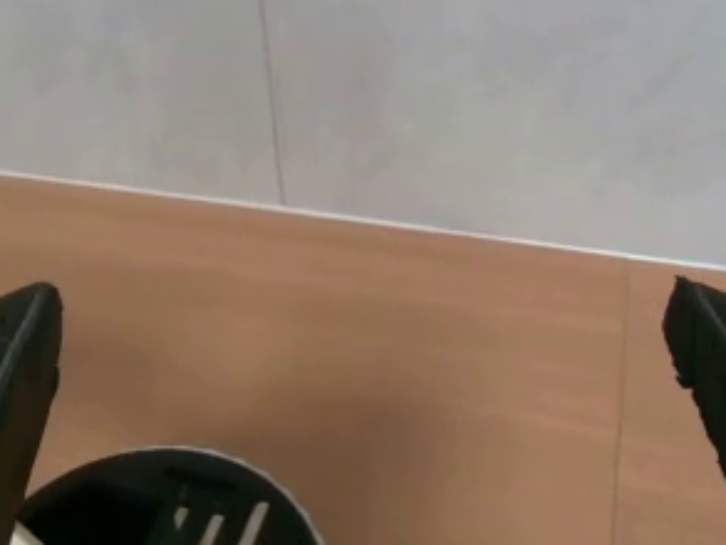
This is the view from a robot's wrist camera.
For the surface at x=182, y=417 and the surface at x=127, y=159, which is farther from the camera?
surface at x=127, y=159
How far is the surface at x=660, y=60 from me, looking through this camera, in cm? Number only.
58.2
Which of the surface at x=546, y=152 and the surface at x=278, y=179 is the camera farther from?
surface at x=278, y=179
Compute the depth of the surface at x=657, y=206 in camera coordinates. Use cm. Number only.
65.6
